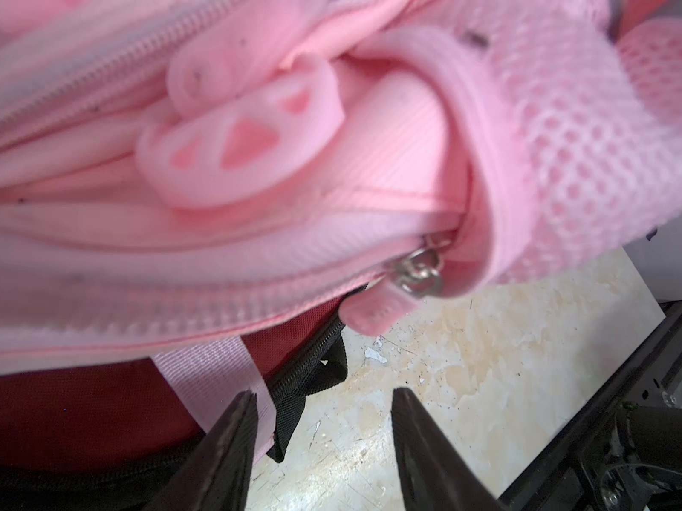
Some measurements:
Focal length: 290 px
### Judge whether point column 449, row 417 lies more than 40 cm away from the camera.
No

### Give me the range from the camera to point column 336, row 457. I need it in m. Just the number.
0.205

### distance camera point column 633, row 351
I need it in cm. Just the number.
41.6

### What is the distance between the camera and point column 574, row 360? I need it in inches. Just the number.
14.0

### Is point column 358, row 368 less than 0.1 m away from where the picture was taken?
No

